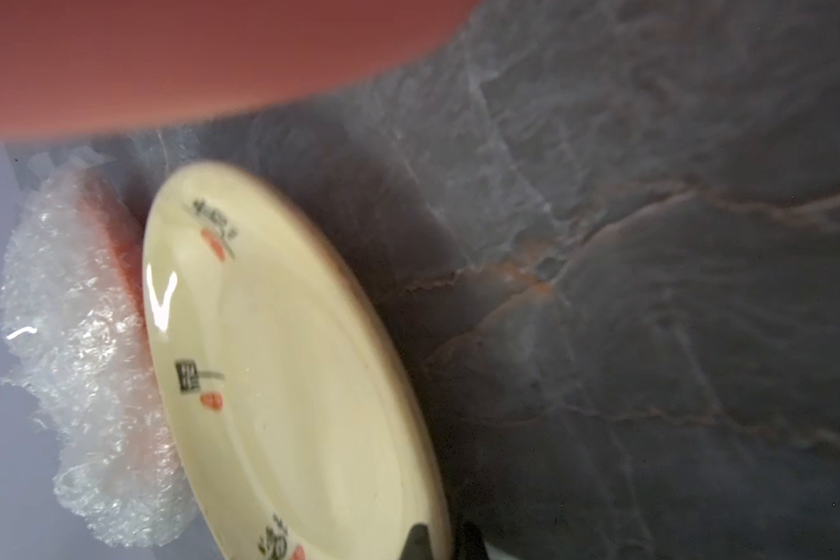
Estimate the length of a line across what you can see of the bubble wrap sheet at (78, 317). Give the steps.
Actual size: about 17.5 cm
Opposite edges: (50, 172), (123, 545)
Size in the image = sqrt((123 - 50)^2 + (545 - 172)^2) = 380 px
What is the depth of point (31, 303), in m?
0.175
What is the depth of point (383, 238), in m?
0.098
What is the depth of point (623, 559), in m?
0.077
